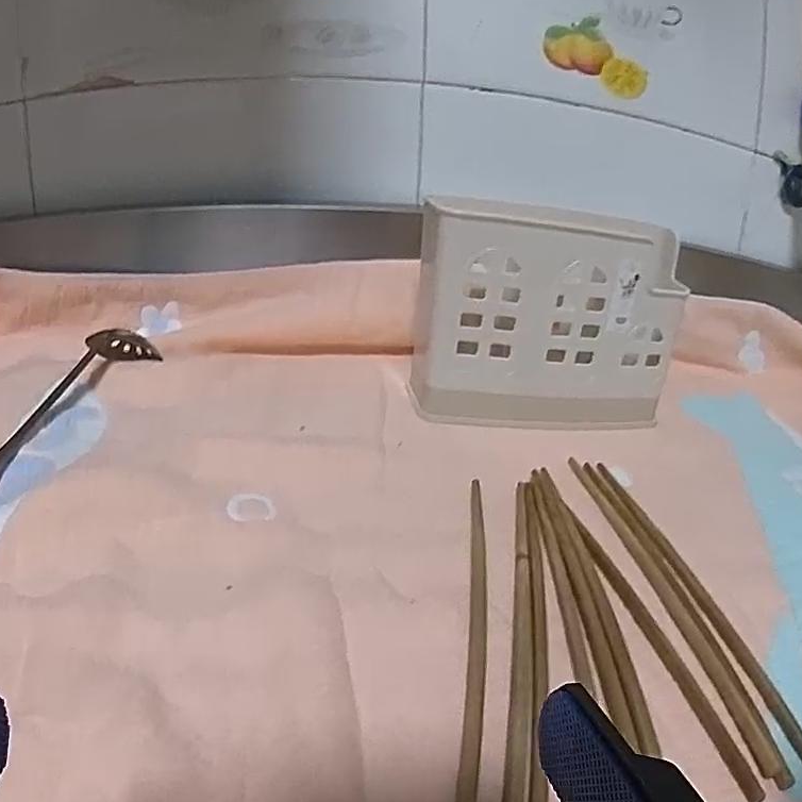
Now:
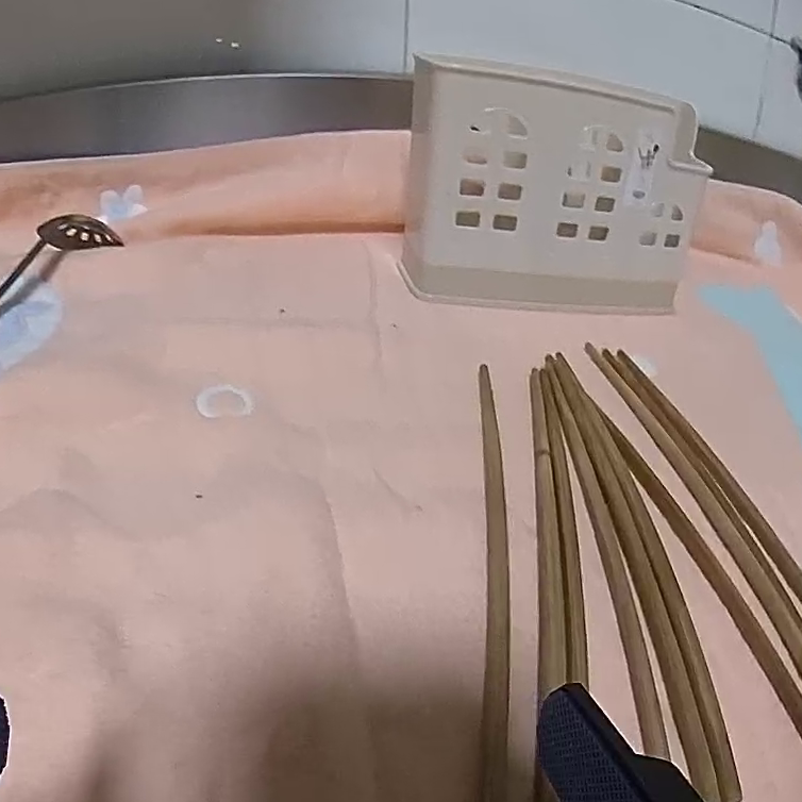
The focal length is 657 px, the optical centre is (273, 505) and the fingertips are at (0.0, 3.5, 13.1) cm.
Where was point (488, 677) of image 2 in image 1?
[464, 740]
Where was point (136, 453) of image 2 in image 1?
[174, 549]
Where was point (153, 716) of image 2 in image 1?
[182, 763]
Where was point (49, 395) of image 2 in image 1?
[98, 494]
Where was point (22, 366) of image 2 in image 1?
[75, 467]
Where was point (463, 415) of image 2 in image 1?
[455, 523]
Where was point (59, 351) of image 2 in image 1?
[106, 455]
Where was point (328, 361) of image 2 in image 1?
[340, 474]
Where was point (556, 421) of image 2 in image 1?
[536, 528]
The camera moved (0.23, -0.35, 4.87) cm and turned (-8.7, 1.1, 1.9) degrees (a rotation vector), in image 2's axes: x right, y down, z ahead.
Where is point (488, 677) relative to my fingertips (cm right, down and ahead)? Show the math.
Same point in image 1: (464, 740)
Lens distortion: too large to triangulate
Depth: about 19.2 cm
Right of the camera: about 6.7 cm
Down from the camera: about 5.4 cm
Offset = (right, down, depth) - fingertips = (6.7, 5.4, 19.2) - (0.0, 3.5, 13.1) = (6.7, 1.9, 6.1) cm
Is that point where the fingertips would close? no
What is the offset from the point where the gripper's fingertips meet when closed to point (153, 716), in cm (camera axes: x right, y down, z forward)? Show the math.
Same point in image 1: (182, 763)
Lens distortion: too large to triangulate
Depth: about 18.4 cm
Right of the camera: about -3.5 cm
Down from the camera: about 6.2 cm
Offset = (right, down, depth) - fingertips = (-3.5, 6.2, 18.4) - (0.0, 3.5, 13.1) = (-3.5, 2.7, 5.3) cm
Is that point where the fingertips would close? no
